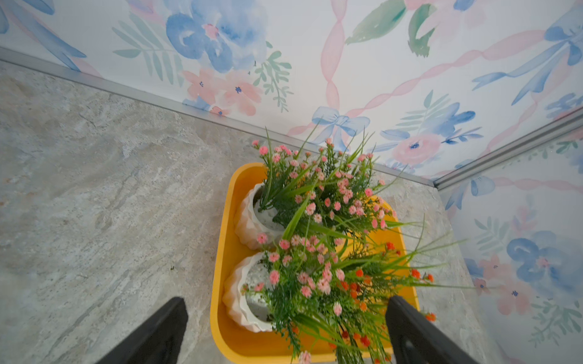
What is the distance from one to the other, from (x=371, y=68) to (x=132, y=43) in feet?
1.324

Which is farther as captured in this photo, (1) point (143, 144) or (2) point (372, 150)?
(2) point (372, 150)

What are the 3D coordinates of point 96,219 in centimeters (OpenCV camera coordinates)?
(-25.5, 4.6, 26.7)

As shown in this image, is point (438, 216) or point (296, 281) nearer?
point (296, 281)

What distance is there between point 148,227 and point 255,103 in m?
0.287

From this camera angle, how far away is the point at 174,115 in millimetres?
382

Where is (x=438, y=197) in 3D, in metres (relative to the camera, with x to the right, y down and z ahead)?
(0.478, 0.049, 0.693)

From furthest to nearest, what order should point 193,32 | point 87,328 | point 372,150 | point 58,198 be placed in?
point 372,150 > point 193,32 > point 58,198 > point 87,328

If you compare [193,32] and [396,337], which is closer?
[396,337]

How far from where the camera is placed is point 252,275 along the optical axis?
0.268 metres

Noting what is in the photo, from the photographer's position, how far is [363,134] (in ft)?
1.771

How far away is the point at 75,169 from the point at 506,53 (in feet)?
2.375

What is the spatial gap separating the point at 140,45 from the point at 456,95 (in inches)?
24.00

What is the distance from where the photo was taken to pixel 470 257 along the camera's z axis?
65.8cm

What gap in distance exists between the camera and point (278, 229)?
0.973 feet

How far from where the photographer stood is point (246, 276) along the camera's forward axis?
261mm

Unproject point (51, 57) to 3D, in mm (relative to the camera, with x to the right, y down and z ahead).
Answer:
(-387, -188, 331)

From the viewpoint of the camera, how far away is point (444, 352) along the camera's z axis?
65 millimetres

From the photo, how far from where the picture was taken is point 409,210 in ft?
1.947

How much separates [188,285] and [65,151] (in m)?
0.243

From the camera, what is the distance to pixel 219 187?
0.364 metres

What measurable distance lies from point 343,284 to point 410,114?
1.407 feet

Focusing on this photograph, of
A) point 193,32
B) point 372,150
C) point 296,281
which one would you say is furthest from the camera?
point 372,150
